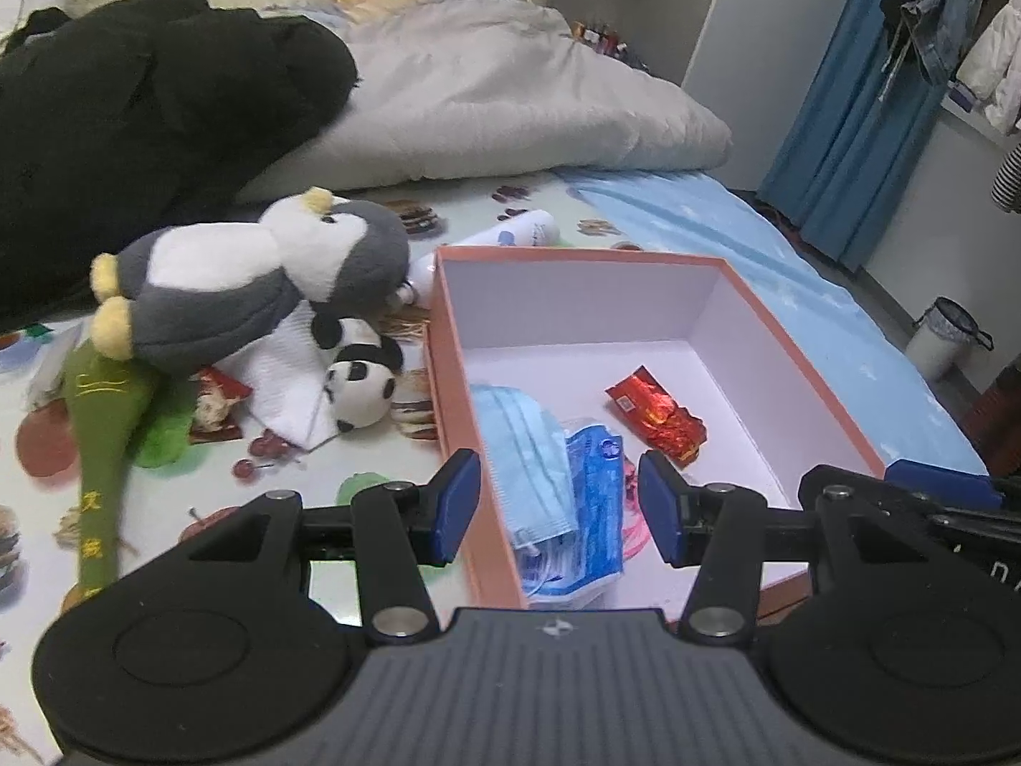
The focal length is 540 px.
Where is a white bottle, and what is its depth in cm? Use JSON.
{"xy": [535, 228], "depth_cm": 63.7}
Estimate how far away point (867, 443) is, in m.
0.379
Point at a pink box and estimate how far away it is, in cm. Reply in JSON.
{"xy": [559, 325], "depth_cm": 54.9}
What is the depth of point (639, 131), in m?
0.892
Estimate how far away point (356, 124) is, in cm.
60.1
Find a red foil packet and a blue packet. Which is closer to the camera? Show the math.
Red foil packet: at (639, 396), depth ≈ 51.0 cm
Blue packet: at (567, 571), depth ≈ 33.2 cm
Compare the depths: 33.2 < 51.0
Answer: blue packet
